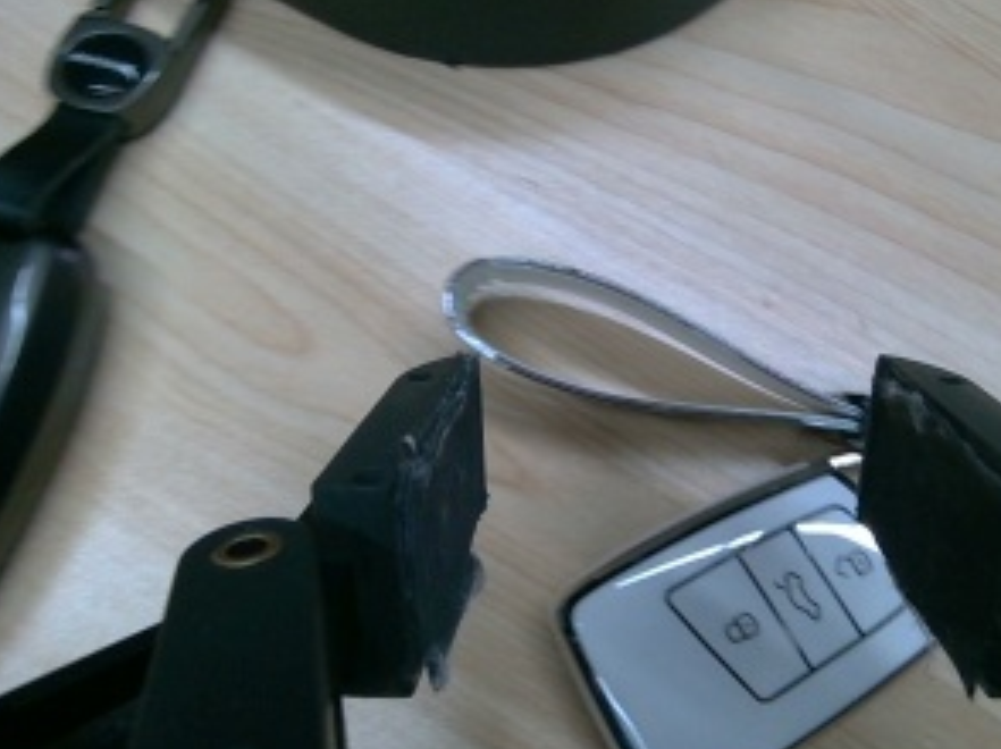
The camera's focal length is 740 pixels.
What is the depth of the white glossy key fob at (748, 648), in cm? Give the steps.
Actual size ≈ 3.8 cm
Endpoints: (685, 521), (796, 743)
Size in the image = √((796 - 685)² + (743 - 521)²) = 248 px
Distance = focal length × actual size / size in the image = 740 × 3.8 / 248 = 11.3 cm
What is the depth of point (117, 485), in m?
0.130
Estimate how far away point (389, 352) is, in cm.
14.1
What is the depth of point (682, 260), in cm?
15.2
